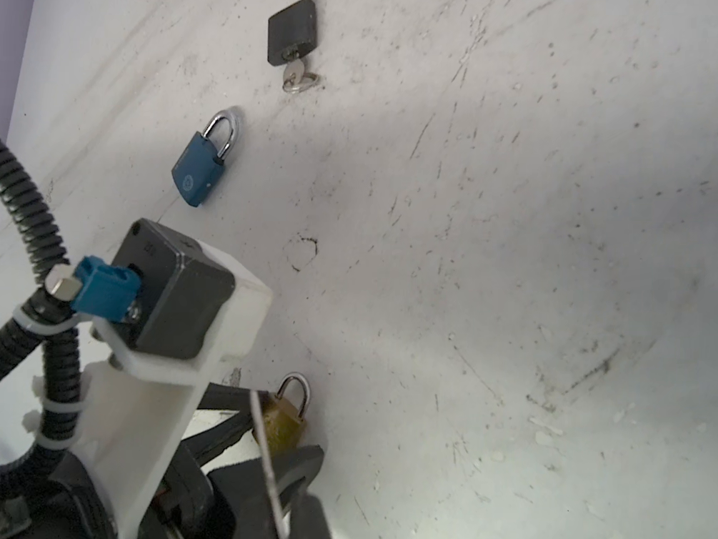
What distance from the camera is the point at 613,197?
19.3cm

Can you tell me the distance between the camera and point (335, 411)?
0.795 feet

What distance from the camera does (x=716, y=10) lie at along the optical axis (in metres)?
0.184

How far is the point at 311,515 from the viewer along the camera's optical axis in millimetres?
87

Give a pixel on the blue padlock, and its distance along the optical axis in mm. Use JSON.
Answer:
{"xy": [203, 161], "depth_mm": 306}

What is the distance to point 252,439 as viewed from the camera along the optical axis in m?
0.268

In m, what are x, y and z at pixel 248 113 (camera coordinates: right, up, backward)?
(-0.075, 0.097, -0.308)

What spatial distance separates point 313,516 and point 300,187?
0.208 metres

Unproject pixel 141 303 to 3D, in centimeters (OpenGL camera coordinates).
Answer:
(-6.5, -1.0, -13.5)

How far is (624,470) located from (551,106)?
0.127 meters

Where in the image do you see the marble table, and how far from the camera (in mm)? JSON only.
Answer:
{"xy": [639, 279], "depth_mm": 186}

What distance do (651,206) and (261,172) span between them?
0.198m

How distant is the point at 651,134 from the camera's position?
0.189 metres

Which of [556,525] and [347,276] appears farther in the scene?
[347,276]

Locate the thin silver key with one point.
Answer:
[265, 449]

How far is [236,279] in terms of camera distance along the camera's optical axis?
14.5cm

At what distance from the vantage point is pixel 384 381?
9.08 inches

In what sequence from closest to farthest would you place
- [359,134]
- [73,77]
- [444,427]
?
[444,427]
[359,134]
[73,77]

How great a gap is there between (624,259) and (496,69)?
92 millimetres
